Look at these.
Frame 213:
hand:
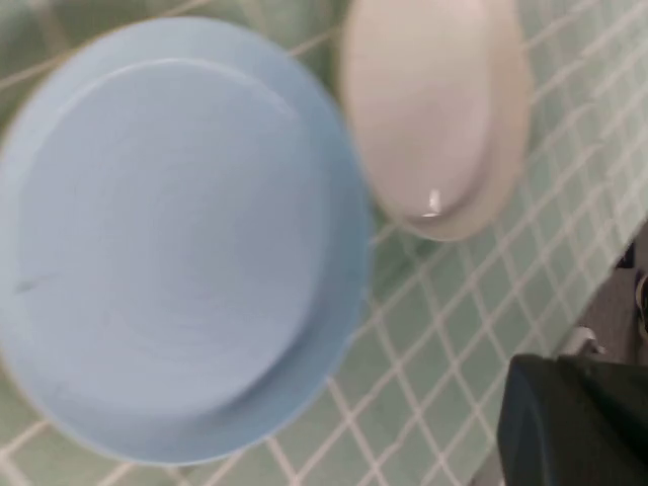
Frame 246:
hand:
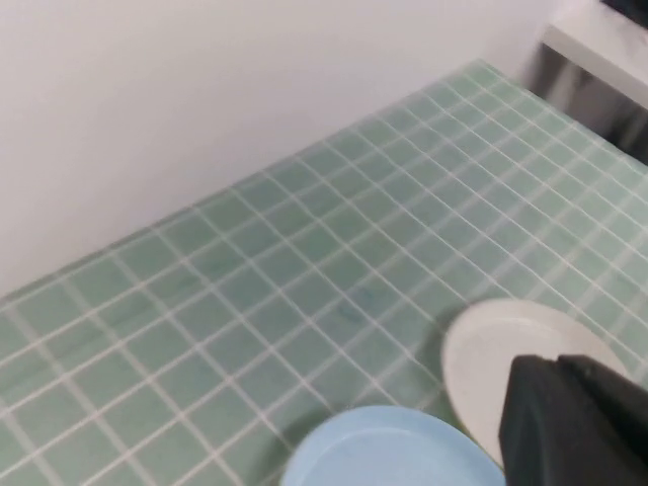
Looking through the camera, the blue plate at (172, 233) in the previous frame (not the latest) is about 30.0 centimeters away.
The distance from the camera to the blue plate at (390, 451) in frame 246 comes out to 48.1 centimeters.
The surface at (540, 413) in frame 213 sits 9.1 centimeters from the camera.
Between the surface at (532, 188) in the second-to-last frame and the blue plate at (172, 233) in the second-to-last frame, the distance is 32.5 centimeters.
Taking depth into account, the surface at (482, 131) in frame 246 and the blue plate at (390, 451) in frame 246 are 46.1 centimeters apart.
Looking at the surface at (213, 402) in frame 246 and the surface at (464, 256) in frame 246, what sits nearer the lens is the surface at (213, 402) in frame 246.
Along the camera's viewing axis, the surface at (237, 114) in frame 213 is 31.7 centimeters out.
